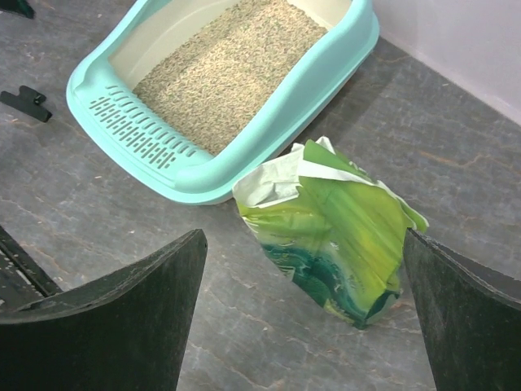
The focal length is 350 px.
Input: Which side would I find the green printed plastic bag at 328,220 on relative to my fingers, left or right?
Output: right
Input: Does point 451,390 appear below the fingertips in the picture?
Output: yes
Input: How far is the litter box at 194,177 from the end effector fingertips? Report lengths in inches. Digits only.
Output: 13.3
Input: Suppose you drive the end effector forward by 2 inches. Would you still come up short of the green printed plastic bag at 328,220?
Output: yes
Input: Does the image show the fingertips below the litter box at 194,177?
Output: yes
